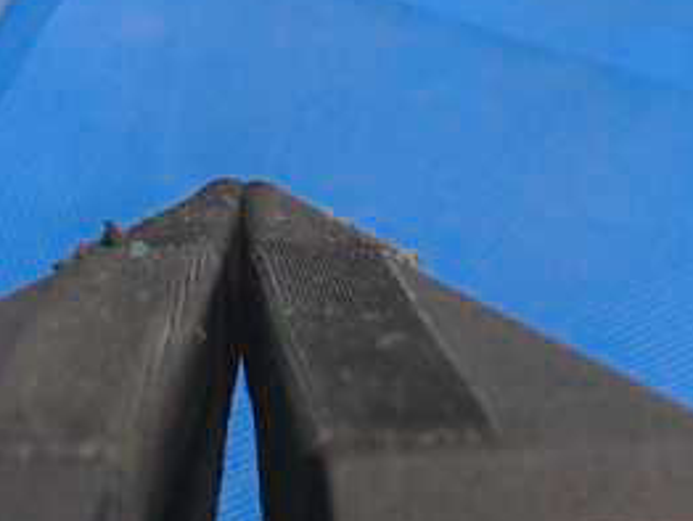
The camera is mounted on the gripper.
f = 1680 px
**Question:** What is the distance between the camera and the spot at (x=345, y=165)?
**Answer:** The camera is separated from the spot at (x=345, y=165) by 28.2 cm.

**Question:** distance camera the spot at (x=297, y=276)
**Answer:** As far as I can tell, the spot at (x=297, y=276) is 11.8 cm from the camera.

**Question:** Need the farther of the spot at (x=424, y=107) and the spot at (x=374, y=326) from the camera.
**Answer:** Between the spot at (x=374, y=326) and the spot at (x=424, y=107), the one that lies farther from the camera is the spot at (x=424, y=107).

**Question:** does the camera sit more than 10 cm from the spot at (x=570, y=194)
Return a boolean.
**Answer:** True

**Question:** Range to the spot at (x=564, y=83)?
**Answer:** From where the picture was taken, the spot at (x=564, y=83) is about 29.8 cm away.

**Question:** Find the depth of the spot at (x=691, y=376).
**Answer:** The camera sees the spot at (x=691, y=376) at a depth of 26.6 cm.

